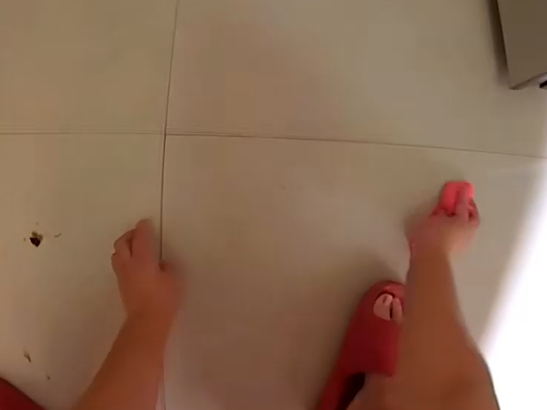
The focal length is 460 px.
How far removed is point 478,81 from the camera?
667mm

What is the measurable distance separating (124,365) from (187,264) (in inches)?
8.42

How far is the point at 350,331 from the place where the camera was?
24.60 inches

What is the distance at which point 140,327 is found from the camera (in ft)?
1.595

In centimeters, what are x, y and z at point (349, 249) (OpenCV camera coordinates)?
(10.9, 6.4, 65.2)

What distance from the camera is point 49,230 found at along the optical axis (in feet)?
2.029

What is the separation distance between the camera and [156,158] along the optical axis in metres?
0.648

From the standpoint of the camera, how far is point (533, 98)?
26.21 inches

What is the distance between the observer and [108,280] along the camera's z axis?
62.3 cm

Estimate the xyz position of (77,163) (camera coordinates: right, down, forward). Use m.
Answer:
(-0.293, -0.061, 0.639)

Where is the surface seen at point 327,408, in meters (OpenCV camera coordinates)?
(0.076, 0.297, 0.617)

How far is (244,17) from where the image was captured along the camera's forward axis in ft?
2.243

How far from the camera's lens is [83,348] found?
24.33 inches
